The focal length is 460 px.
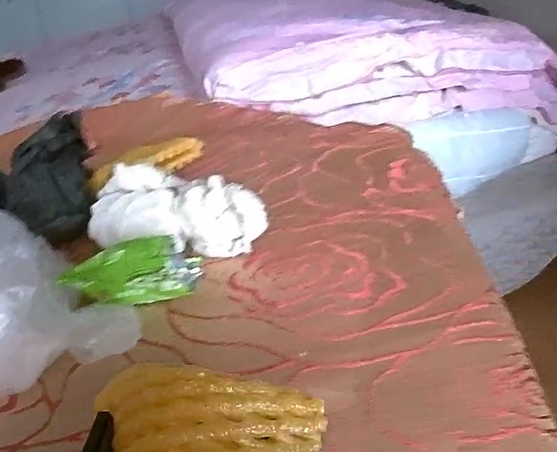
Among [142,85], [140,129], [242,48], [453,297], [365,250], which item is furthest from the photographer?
[142,85]

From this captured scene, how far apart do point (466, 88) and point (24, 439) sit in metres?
0.909

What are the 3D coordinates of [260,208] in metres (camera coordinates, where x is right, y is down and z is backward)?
(-0.008, -0.008, -0.218)

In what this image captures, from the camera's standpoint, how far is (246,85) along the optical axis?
0.724 m

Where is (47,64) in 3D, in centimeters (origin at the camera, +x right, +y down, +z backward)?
(-87.4, -69.0, -161.3)

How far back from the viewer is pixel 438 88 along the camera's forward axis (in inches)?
32.11

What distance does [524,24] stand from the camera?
1.972m

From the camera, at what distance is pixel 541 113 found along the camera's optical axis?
2.992 feet

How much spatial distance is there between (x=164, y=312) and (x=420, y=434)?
12.3cm

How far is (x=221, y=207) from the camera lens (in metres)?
0.213

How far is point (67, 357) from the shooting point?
0.183m

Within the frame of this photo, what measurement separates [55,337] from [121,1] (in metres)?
3.726

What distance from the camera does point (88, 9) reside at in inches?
124.41

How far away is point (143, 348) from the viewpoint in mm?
187

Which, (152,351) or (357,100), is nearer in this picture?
(152,351)

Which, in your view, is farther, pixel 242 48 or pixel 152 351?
pixel 242 48

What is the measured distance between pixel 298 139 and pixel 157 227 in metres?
0.173

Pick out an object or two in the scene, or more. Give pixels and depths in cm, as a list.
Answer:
- green wrapper [129, 273]: 18.1 cm
